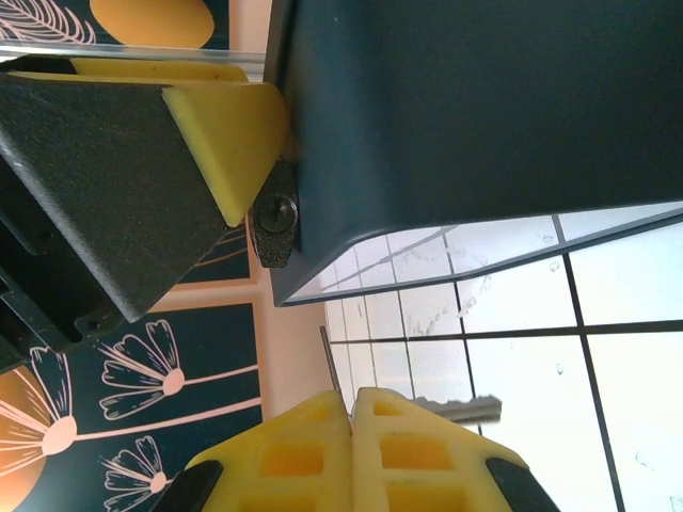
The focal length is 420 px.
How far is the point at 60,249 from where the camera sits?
0.102 m

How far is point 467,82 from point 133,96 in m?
0.071

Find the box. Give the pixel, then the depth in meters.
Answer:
(470, 107), 0.092 meters

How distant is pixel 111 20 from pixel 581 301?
78.0 centimetres

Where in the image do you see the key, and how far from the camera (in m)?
(332,362), 0.664 m

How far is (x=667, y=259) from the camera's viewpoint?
146mm

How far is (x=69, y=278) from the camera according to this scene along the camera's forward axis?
0.109 m

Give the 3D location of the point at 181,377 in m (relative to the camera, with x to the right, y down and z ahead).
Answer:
(-0.255, 0.187, 0.671)

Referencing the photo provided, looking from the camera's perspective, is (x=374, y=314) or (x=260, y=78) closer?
(x=374, y=314)

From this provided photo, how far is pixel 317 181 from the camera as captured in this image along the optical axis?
10.3cm

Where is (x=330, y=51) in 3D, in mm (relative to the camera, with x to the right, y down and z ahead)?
(-2, -43, 86)

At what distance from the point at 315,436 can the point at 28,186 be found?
0.255ft

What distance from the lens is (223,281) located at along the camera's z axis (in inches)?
28.02

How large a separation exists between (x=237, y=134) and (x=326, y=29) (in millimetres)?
32

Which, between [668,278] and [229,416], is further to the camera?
[229,416]

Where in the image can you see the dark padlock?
(275,226)

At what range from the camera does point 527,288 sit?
0.709ft

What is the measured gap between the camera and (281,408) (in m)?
0.692

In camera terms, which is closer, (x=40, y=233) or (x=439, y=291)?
(x=40, y=233)

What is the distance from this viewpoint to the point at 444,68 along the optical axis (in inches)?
3.57
